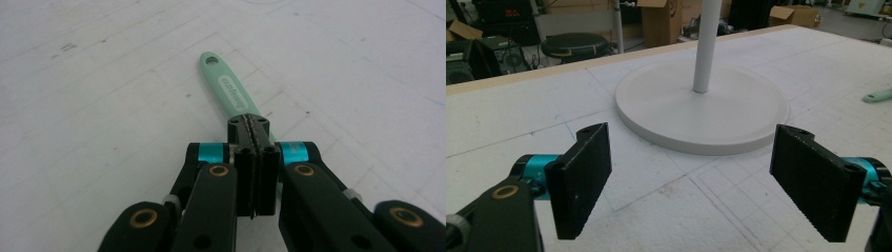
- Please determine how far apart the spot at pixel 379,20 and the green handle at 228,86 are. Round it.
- The green handle at 228,86 lies at a distance from the spot at pixel 379,20 of about 5 inches.
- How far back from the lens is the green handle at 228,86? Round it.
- From where the picture was taken, the green handle at 228,86 is about 5 inches away.
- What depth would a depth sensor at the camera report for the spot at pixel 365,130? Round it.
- The spot at pixel 365,130 sits 5 inches from the camera.
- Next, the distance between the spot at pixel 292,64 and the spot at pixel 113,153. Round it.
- The distance from the spot at pixel 292,64 to the spot at pixel 113,153 is 4 inches.
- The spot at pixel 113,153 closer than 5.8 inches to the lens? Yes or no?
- yes
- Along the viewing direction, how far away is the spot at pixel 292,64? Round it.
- From the look of it, the spot at pixel 292,64 is 5 inches from the camera.
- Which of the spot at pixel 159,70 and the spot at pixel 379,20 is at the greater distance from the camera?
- Of the spot at pixel 159,70 and the spot at pixel 379,20, the one sitting further away is the spot at pixel 379,20.
